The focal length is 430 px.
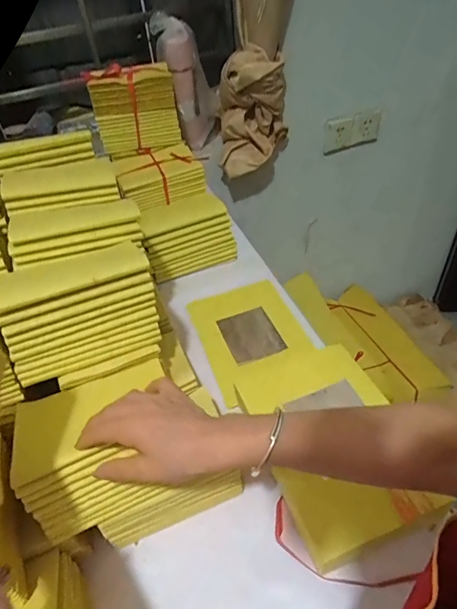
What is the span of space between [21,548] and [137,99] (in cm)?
77.1

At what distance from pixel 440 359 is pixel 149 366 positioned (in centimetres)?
136.4

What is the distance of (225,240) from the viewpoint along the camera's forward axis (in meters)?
0.813

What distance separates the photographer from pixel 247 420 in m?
0.368

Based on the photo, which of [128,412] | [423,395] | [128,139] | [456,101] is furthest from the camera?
[423,395]

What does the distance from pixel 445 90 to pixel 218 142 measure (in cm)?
92.0

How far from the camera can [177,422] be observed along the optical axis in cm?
36.3

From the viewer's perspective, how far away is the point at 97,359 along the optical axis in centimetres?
50.1

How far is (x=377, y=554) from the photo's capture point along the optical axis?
1.533 feet

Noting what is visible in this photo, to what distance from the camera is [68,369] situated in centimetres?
49.1

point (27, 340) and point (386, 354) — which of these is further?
point (386, 354)

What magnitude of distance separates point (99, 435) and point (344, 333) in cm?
106.2

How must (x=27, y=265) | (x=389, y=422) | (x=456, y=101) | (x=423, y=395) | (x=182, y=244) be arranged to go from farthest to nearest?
(x=423, y=395)
(x=182, y=244)
(x=27, y=265)
(x=389, y=422)
(x=456, y=101)

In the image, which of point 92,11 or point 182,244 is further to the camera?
point 92,11

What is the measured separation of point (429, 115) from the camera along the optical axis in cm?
26.5

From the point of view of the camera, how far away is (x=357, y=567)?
18.28 inches

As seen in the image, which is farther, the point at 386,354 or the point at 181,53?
the point at 386,354

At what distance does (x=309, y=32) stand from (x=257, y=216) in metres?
0.741

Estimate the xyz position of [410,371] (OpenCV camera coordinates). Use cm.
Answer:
(58.9, 21.7, 138.5)

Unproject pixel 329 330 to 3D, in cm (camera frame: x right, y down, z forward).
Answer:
(31.4, 8.1, 133.6)

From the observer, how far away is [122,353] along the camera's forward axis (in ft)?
1.669

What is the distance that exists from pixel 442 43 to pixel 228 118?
934mm

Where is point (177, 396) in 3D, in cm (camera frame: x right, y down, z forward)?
(-4.7, 8.4, 39.6)
